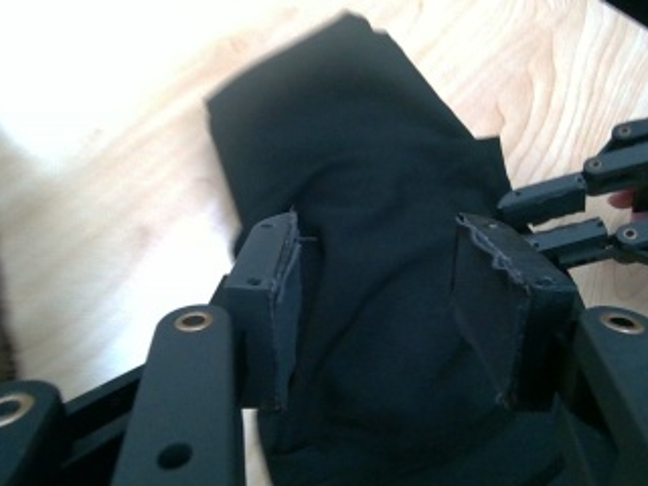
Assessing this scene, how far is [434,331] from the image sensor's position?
0.21 metres

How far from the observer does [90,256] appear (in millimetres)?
209

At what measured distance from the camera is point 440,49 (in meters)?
0.32

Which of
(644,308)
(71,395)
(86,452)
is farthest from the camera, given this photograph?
(644,308)

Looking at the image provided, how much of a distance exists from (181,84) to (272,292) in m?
0.23

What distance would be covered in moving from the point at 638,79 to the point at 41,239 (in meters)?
0.43

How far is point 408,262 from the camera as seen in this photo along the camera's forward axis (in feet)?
0.73

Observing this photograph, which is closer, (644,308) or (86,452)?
(86,452)

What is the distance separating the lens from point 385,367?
0.667 ft

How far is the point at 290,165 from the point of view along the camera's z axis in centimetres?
22.6

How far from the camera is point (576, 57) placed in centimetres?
34.6

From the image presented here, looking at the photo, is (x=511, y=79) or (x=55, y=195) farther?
(x=511, y=79)

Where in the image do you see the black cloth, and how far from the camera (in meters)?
(381, 252), 0.220 meters

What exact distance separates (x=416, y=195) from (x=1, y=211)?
205mm

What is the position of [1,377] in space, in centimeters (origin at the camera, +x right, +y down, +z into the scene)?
(-12.6, 5.3, 17.2)

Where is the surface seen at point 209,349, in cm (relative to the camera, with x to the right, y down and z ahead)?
(-1.7, 1.6, 6.7)

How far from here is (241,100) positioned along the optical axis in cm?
23.6

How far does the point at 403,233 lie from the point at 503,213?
1.94 inches
